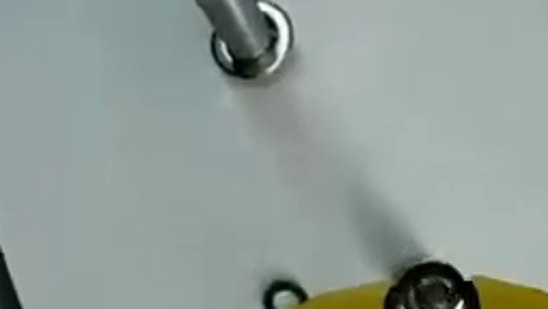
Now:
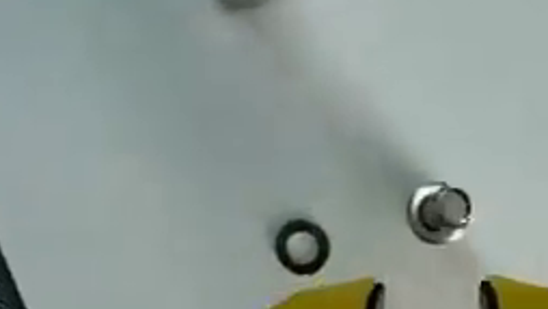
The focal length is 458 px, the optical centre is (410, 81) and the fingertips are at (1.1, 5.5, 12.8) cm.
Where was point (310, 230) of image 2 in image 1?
[294, 291]
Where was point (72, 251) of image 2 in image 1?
[76, 278]
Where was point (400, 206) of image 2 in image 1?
[380, 275]
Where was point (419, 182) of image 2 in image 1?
[400, 256]
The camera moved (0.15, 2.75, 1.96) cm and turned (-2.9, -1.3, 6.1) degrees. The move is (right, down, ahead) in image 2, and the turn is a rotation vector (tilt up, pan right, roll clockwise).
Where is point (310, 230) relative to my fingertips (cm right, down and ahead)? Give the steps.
In image 1: (294, 291)
Lens distortion: too large to triangulate
Depth ≈ 14.7 cm
Right of the camera ≈ -3.4 cm
Down from the camera ≈ 5.1 cm
Offset = (right, down, depth) - fingertips = (-3.4, 5.1, 14.7) - (1.1, 5.5, 12.8) = (-4.5, -0.4, 1.9) cm
If I closed now, would that point be between the fingertips? no
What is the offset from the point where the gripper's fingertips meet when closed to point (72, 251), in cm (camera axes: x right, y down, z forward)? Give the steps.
In image 1: (76, 278)
Lens distortion: significant, but it mostly cancels in the depth
Without the rotation = (76, 278) rotated by (2.9, 1.3, -6.1) degrees = (119, 281)
Shift in x = 119 - 72 = 47 px
Pixels from centre = 119 - 410 = -291 px
Depth = (focal length · move right - pixels from centre · move ahead) / shift = (458 · 0.15 - (-291) · 1.96) / 47 = (68.7 - (-570.36)) / 47 = 639.06 / 47 = 13.6 cm
Right of the camera ≈ -13.5 cm
Down from the camera ≈ 6.8 cm
Offset = (right, down, depth) - fingertips = (-13.5, 6.8, 13.6) - (1.1, 5.5, 12.8) = (-14.6, 1.3, 0.8) cm
If I closed now, would that point be between the fingertips? no
